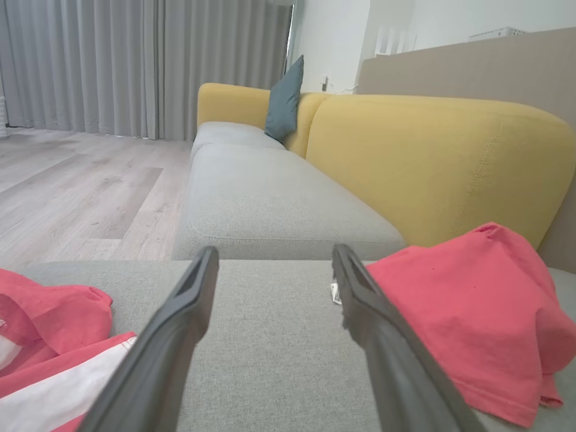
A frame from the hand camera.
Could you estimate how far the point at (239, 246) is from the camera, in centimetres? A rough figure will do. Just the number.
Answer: 60
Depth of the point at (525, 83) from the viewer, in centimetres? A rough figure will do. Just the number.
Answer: 86
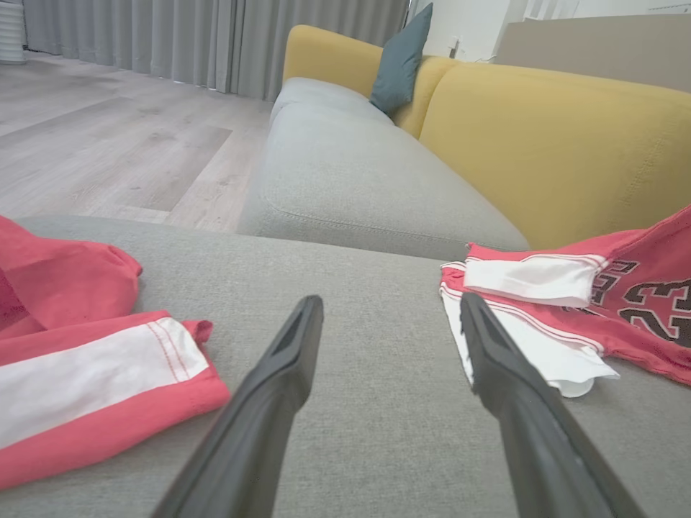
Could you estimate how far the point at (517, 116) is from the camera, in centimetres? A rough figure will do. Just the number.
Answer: 87
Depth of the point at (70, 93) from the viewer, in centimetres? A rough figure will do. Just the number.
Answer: 214
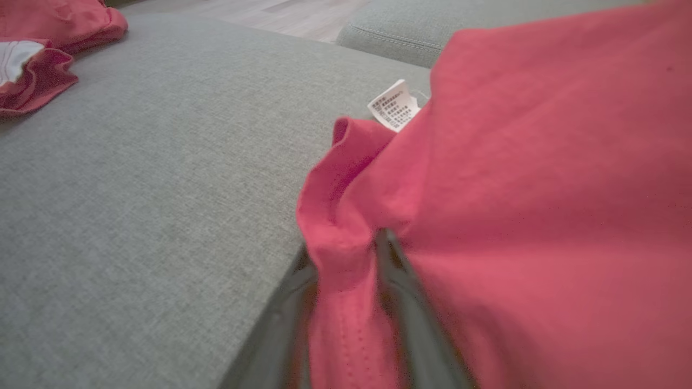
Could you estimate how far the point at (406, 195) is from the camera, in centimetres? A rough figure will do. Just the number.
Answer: 10
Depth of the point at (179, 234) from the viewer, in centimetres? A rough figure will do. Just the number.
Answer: 10
